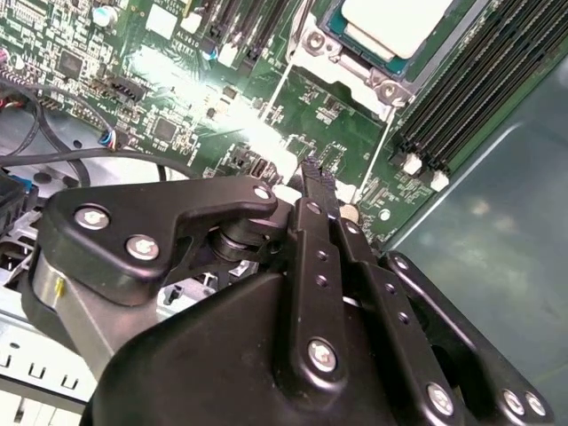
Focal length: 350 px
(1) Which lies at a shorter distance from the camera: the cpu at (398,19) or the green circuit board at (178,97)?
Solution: the cpu
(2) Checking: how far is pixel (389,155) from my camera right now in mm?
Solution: 211 millimeters
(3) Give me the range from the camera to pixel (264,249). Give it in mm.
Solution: 115 millimeters
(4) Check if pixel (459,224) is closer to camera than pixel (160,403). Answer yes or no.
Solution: no
